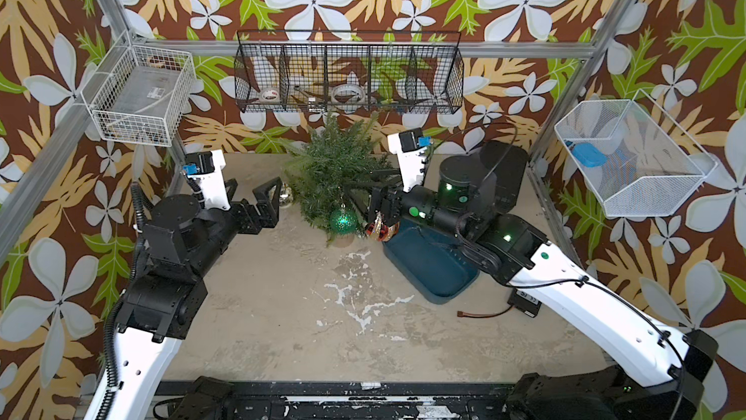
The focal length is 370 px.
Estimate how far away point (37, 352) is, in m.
0.663
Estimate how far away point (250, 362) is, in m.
0.833
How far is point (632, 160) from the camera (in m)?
0.849
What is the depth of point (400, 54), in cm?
95.2
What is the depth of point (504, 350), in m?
0.850
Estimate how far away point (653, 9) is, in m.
0.804
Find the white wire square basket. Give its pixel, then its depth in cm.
(142, 94), 87.5 cm
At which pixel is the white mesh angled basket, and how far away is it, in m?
(651, 165), 0.795 m
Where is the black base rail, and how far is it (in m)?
(259, 411), 0.764 m
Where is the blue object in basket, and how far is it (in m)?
(588, 154), 0.877 m
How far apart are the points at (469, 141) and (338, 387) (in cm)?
84.8
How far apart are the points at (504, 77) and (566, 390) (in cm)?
79.6
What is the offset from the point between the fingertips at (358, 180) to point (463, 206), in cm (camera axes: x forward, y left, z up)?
-15.3, -13.2, -4.1
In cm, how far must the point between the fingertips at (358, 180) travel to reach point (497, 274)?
26.8
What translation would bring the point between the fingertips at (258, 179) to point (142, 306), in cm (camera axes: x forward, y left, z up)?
-20.1, 9.5, -16.1
